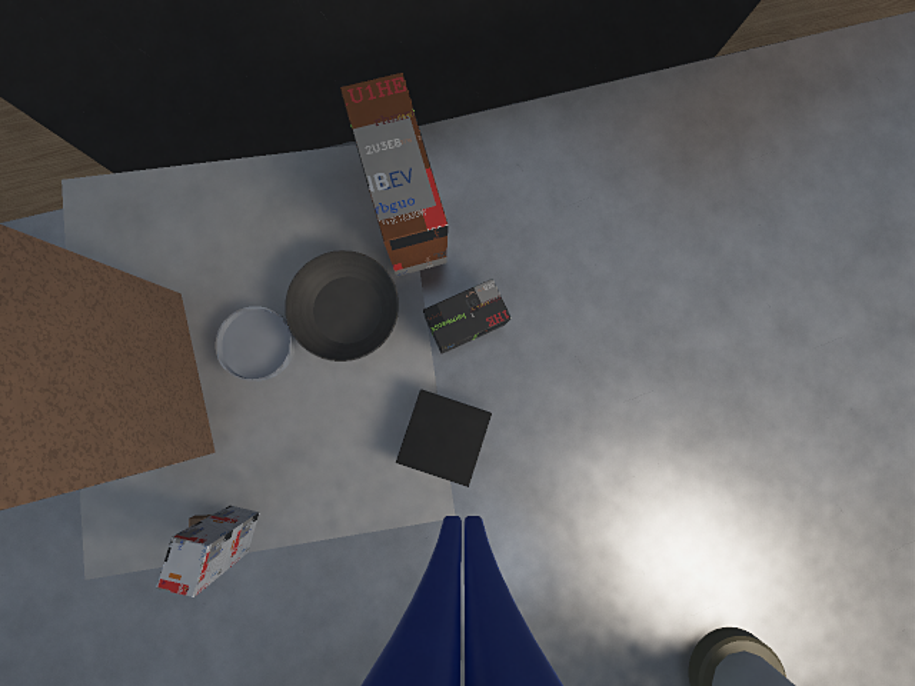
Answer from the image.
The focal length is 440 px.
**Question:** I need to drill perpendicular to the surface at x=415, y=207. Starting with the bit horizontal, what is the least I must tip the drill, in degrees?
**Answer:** 90

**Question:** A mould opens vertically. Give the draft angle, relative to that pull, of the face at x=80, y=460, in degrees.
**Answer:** 0

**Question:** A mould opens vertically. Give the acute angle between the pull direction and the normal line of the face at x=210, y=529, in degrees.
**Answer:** 90

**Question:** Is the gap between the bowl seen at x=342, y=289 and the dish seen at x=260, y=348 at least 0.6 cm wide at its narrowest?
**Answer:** Yep

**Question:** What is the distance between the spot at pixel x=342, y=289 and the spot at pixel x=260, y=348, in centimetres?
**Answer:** 10.5

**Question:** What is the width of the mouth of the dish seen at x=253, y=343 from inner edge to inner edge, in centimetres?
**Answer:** 7.4

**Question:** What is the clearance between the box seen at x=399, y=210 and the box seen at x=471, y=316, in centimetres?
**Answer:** 4.5

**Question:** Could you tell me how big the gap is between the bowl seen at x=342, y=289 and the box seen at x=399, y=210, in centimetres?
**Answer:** 0.7

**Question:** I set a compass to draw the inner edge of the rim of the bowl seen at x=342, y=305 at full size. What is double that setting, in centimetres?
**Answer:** 11.2

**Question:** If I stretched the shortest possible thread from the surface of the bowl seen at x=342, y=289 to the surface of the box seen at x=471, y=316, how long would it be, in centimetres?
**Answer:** 2.5

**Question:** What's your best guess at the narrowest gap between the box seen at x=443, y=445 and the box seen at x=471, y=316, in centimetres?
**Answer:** 4.2

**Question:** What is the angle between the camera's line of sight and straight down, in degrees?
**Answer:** 7

